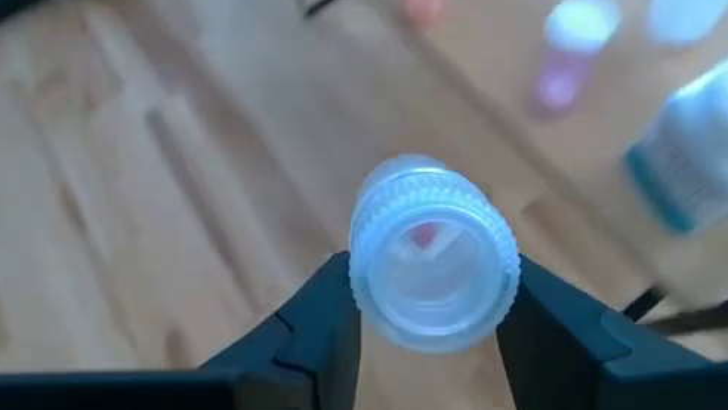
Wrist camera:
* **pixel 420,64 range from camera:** 44.6cm
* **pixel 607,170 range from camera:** 23.5cm
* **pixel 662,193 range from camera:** 20.9cm
